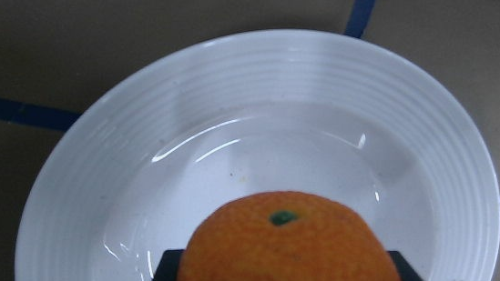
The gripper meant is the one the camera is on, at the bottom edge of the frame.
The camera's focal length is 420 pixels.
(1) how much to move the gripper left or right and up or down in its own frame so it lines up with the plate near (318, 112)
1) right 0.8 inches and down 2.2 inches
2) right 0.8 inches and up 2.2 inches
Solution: 2
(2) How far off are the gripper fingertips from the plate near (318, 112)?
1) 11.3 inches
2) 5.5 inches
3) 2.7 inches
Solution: 3
